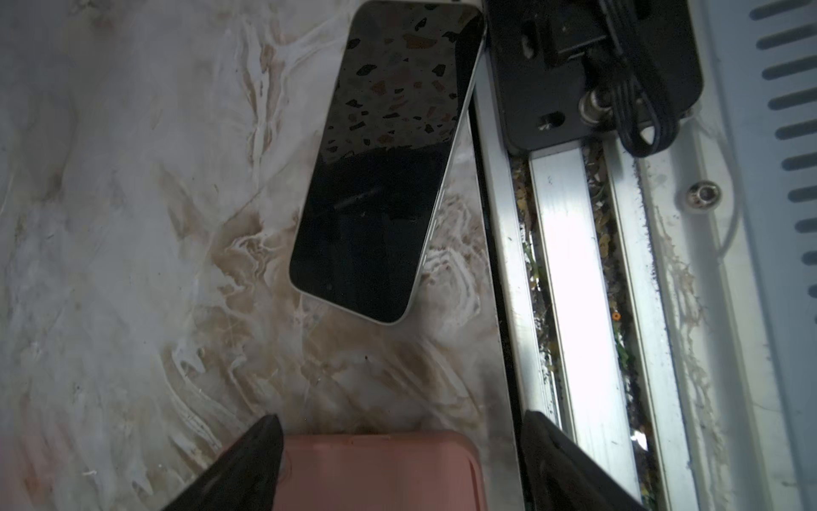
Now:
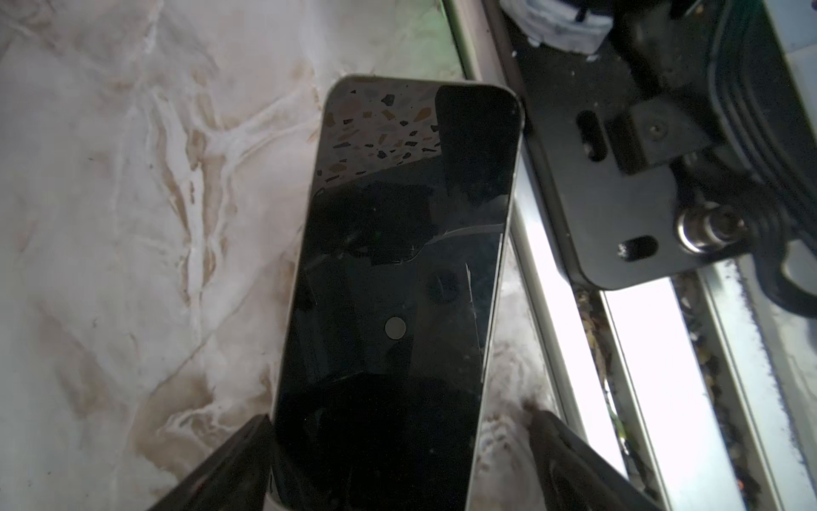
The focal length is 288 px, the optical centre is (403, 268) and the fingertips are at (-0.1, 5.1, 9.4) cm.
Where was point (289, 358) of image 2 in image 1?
[310, 192]
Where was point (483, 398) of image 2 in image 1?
[434, 227]
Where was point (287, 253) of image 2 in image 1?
[318, 130]
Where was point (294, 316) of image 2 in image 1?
[316, 169]
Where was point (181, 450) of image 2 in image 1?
[239, 262]
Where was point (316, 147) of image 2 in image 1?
[342, 56]
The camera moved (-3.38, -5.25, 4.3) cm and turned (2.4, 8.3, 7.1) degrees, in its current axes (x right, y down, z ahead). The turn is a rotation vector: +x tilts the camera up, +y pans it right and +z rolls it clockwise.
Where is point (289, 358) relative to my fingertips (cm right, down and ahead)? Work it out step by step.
Same point in image 1: (310, 192)
Lens distortion: small, but non-square pixels can throw off triangulation
Estimated depth ≈ 10.0 cm
Right of the camera ≈ -3.9 cm
Down from the camera ≈ 2.9 cm
Offset = (right, down, depth) − fingertips = (-3.9, 2.9, 10.0) − (-0.1, 5.1, 9.4) = (-3.8, -2.2, 0.6) cm
Between the fingers? no
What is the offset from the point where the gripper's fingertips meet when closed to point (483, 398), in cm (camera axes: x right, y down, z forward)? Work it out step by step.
Same point in image 1: (434, 227)
Lens distortion: small, but non-square pixels can throw off triangulation
Estimated depth ≈ 9.1 cm
Right of the camera ≈ 2.5 cm
Down from the camera ≈ 3.8 cm
Offset = (right, down, depth) − fingertips = (2.5, 3.8, 9.1) − (-0.1, 5.1, 9.4) = (2.6, -1.3, -0.3) cm
Between the fingers? maybe
